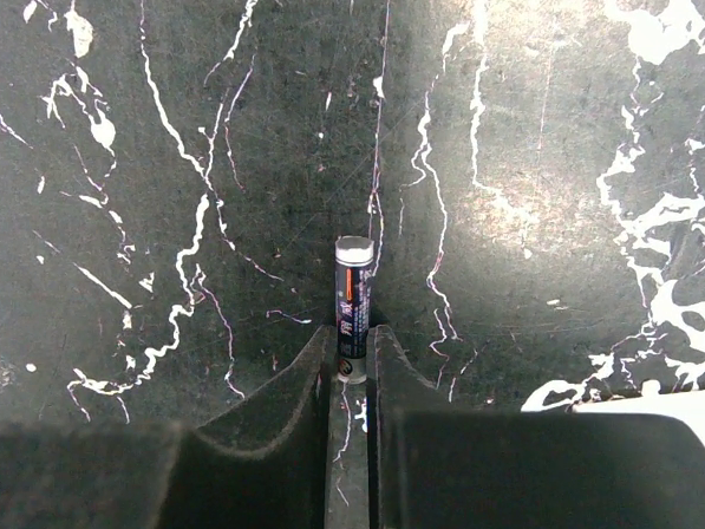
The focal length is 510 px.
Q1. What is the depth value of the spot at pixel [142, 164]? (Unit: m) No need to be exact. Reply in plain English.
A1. The camera sees the spot at pixel [142, 164] at a depth of 0.13 m.

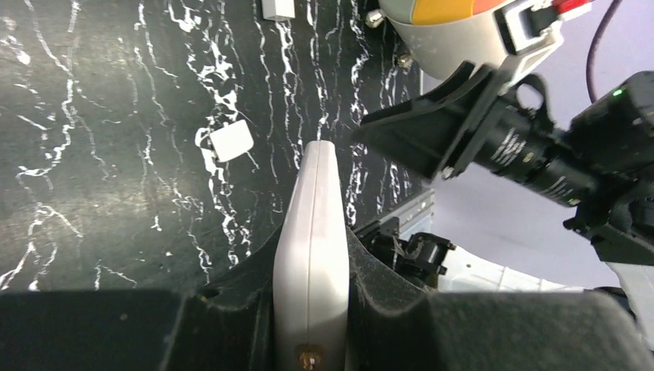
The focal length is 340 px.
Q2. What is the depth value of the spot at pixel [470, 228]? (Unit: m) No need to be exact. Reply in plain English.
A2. The camera sees the spot at pixel [470, 228] at a depth of 0.83 m.

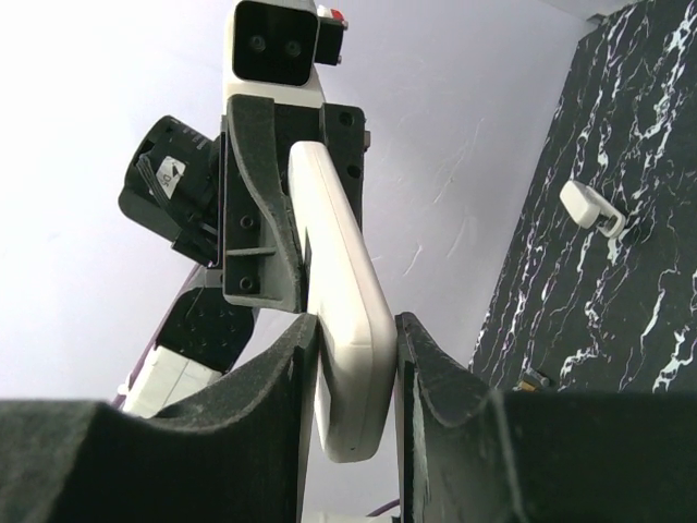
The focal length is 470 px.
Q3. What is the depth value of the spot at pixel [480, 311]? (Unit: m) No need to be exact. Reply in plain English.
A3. The camera sees the spot at pixel [480, 311] at a depth of 0.80 m.

